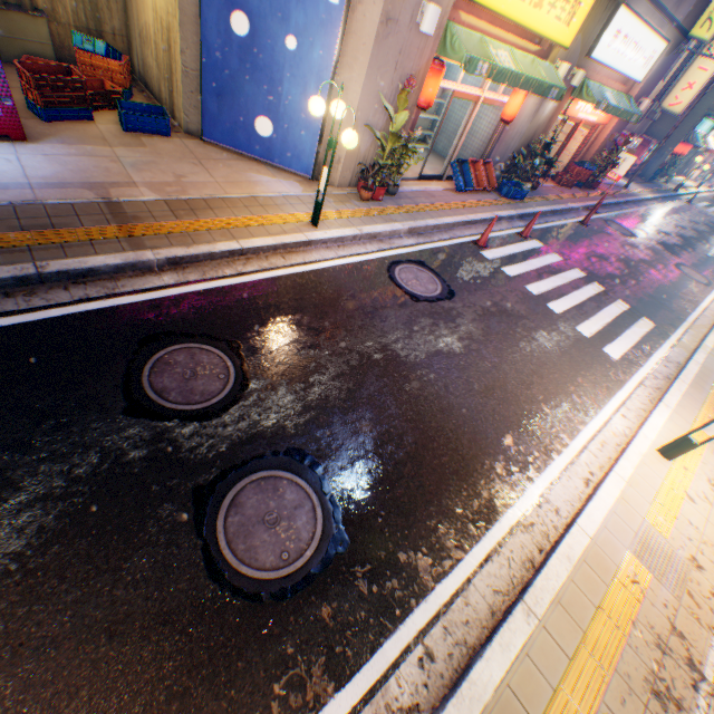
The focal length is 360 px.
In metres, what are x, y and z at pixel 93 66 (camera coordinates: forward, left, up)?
(8.07, 5.96, 6.57)

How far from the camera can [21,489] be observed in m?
3.20

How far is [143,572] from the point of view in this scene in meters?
3.06

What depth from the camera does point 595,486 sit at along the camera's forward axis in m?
5.09

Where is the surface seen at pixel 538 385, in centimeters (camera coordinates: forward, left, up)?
(640, -325, -51)

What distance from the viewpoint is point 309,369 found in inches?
200

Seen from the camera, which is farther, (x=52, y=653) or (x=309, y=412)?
(x=309, y=412)

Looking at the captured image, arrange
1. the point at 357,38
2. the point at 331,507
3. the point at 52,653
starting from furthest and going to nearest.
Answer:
1. the point at 357,38
2. the point at 331,507
3. the point at 52,653

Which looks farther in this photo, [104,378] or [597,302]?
[597,302]

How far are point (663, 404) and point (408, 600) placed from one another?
6.43 m

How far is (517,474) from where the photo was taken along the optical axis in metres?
4.94

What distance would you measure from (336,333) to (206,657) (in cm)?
412

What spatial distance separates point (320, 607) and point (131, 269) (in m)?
5.07

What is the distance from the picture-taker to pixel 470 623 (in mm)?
3533

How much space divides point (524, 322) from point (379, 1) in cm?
669

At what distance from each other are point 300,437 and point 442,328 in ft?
11.8

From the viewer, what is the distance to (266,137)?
8.12 metres

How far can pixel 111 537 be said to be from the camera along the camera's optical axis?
3162 millimetres

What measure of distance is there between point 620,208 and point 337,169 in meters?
16.8

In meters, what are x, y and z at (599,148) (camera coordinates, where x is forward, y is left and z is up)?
(16.56, -11.26, 9.65)

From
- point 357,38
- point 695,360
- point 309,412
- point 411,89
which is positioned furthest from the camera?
point 695,360

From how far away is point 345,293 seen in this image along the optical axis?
652 cm

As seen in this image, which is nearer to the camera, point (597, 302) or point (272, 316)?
point (272, 316)
